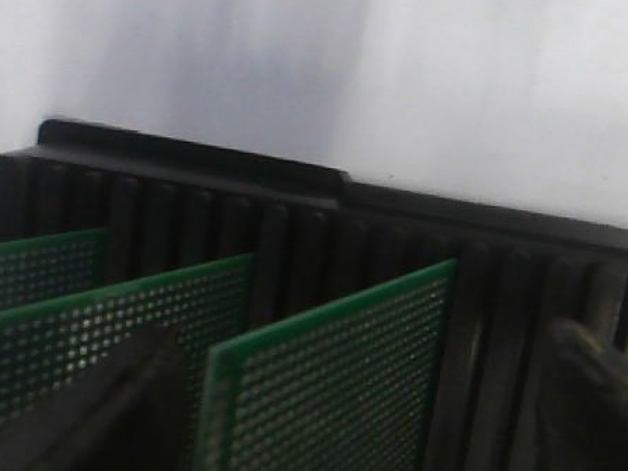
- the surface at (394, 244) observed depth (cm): 15.7
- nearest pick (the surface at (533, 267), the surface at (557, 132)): surface at (533, 267)
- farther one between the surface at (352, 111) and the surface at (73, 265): surface at (352, 111)
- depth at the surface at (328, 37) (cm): 19.3
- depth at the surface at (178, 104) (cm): 20.4
